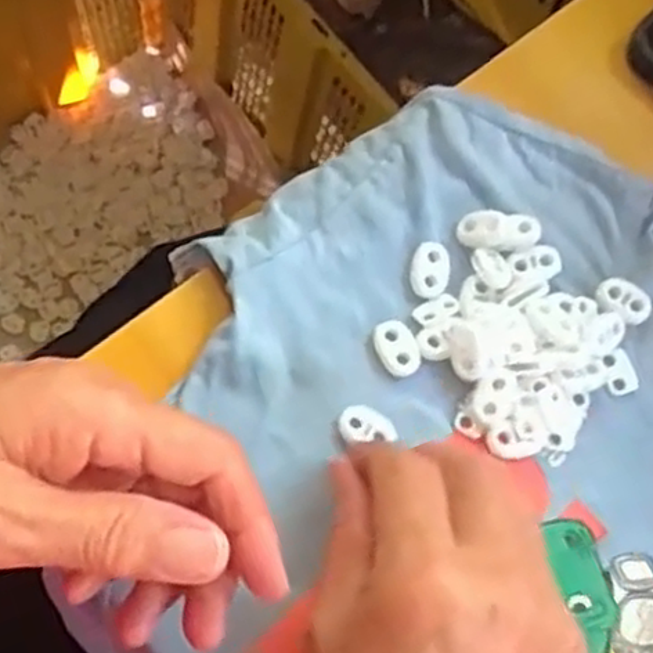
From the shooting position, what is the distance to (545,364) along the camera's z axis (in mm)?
344

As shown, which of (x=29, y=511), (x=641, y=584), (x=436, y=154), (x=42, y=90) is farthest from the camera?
(x=42, y=90)

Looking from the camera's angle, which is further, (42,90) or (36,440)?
(42,90)

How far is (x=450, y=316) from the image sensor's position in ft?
1.163

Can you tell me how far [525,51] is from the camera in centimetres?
41.1

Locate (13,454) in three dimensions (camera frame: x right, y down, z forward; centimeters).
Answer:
(-8.2, 3.4, 23.0)

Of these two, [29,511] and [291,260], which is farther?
[291,260]

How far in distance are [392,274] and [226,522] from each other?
14.5cm

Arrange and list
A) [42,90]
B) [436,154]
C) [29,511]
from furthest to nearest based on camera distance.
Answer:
[42,90]
[436,154]
[29,511]

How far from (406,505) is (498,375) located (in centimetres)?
9.6

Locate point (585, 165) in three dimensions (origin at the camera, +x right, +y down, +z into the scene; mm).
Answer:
(109, -68, 381)

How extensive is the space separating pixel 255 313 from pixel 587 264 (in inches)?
5.47

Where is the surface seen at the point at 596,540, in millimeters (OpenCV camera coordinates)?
(104, 82, 338)

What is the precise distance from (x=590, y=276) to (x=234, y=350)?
150mm

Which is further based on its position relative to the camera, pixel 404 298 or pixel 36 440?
pixel 404 298

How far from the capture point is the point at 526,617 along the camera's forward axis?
0.845 ft

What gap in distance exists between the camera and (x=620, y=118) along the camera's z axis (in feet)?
1.350

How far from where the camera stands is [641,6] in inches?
16.35

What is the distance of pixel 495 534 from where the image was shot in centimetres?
26.9

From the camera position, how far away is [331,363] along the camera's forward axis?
34.9cm

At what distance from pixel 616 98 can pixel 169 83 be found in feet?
2.093

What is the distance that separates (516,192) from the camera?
0.377 metres

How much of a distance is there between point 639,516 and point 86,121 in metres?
0.747
